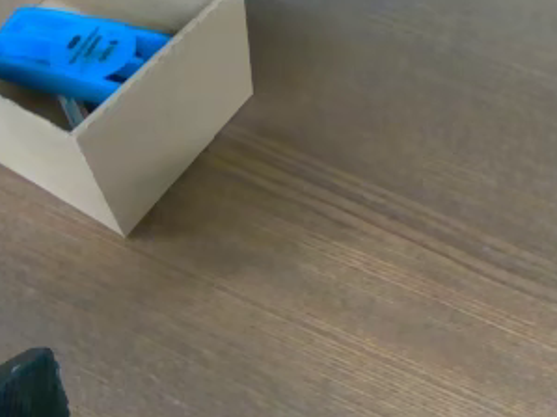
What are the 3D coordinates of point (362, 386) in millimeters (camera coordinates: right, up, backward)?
(46, -95, -329)

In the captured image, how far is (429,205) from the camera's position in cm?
38.0

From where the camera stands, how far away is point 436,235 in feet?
1.216

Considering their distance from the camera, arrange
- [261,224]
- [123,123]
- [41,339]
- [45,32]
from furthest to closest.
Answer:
[45,32] → [261,224] → [41,339] → [123,123]

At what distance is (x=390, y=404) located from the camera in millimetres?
323

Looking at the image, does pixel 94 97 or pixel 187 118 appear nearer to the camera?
pixel 187 118

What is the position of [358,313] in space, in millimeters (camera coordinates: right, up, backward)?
(47, -60, -348)

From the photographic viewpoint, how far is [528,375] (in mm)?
326

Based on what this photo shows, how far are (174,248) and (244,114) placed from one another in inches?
4.24

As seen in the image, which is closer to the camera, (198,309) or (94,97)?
(198,309)

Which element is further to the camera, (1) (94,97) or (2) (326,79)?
(2) (326,79)

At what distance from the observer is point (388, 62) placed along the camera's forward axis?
0.443 m

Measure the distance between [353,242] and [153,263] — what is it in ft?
0.388

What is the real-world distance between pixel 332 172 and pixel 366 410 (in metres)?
0.149

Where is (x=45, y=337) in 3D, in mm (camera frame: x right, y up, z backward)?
(-124, -69, -351)

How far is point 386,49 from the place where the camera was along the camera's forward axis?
0.450 m

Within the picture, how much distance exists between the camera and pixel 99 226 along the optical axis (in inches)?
15.08

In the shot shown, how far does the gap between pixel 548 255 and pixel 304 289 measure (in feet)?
0.499

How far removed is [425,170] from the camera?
1.294 ft

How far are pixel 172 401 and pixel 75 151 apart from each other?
0.137 metres

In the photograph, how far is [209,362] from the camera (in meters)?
0.340

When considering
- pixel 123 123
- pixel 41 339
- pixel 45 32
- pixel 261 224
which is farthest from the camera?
pixel 45 32

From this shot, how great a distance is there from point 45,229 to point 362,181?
0.195 m
